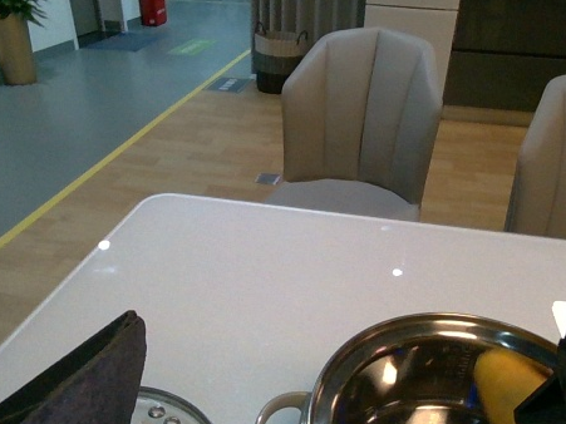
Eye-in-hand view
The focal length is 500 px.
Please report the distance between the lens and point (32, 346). approx. 59.1 cm
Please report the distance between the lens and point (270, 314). approx. 64.0 cm
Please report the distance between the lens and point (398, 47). approx. 138.1 cm
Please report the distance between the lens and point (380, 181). approx. 157.4 cm
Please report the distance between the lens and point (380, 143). approx. 151.2 cm
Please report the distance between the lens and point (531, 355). approx. 38.0 cm
